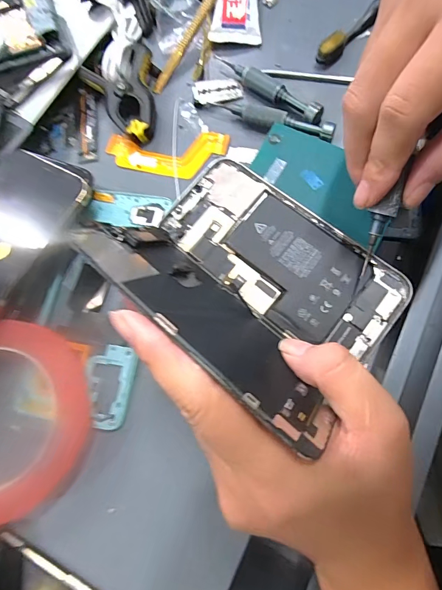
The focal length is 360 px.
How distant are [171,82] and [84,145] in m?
0.092

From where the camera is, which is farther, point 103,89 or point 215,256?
point 103,89

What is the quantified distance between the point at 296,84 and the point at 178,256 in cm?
18.5

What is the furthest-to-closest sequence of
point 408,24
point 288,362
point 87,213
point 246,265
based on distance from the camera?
point 87,213
point 246,265
point 288,362
point 408,24

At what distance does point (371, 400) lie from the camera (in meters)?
0.164

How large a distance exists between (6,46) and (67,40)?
0.048m

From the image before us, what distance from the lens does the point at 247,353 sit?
0.611ft

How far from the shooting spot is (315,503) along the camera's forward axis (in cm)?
15.4

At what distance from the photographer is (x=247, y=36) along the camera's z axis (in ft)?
0.964

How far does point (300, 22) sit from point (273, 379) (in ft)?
1.020

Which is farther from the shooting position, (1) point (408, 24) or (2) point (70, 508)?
(2) point (70, 508)

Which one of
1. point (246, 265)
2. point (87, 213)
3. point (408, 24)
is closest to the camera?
point (408, 24)

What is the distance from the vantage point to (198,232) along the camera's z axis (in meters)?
0.247

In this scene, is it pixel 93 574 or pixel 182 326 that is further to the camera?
pixel 93 574

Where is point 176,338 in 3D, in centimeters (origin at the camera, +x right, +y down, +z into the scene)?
(-1.9, 1.8, 16.6)

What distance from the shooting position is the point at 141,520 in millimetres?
239

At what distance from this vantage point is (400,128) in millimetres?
141

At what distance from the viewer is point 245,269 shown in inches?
9.22

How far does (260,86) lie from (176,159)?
0.092 m

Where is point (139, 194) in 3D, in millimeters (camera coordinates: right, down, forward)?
(-61, -79, 283)

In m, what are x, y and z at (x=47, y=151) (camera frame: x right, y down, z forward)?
(-0.142, -0.121, 0.310)

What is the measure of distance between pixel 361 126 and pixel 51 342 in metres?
0.218

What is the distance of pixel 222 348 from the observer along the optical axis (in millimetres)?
180
